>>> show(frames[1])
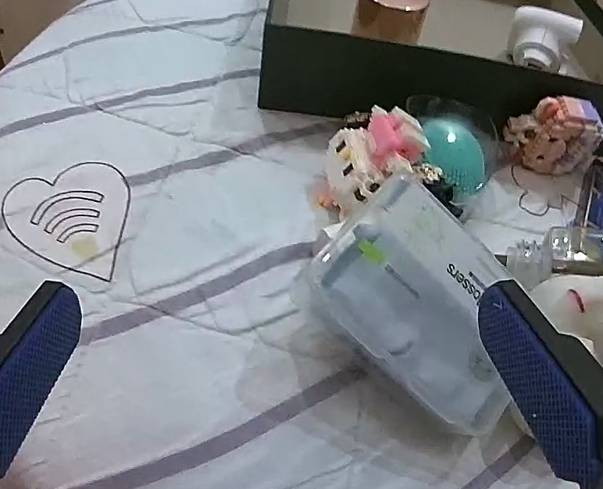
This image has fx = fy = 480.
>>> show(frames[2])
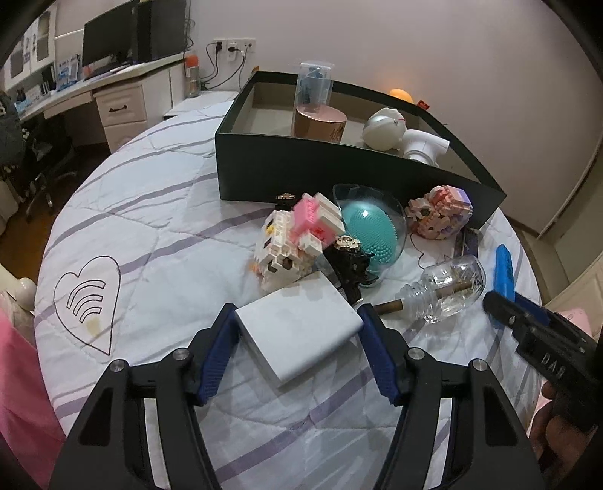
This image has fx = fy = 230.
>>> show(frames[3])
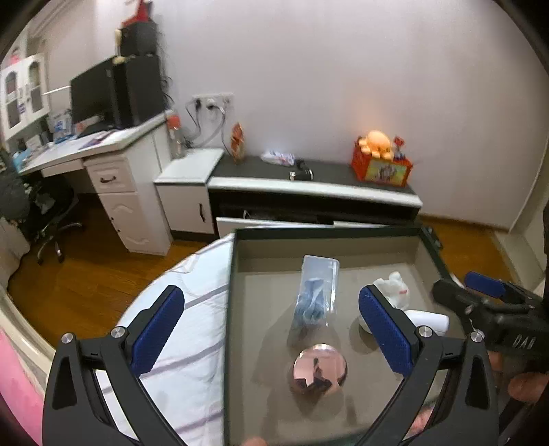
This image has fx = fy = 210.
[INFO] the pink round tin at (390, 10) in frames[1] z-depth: 25.3 cm
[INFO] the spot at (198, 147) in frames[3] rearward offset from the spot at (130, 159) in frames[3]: 46.9 cm
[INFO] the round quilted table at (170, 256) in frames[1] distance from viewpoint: 19.8 cm
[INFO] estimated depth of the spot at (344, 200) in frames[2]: 14.6 cm
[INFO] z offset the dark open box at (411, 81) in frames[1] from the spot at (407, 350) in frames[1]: 8.4 cm
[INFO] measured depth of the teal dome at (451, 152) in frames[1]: 22.8 cm
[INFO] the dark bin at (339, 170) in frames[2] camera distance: 14.9 cm
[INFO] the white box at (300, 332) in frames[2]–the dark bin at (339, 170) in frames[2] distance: 10.7 cm
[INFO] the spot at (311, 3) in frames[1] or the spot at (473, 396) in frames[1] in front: The spot at (473, 396) in frames[1]
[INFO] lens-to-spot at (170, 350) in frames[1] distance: 17.6 cm
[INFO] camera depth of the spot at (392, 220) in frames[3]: 101.1 cm
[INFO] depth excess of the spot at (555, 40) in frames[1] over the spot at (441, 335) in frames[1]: 12.9 cm
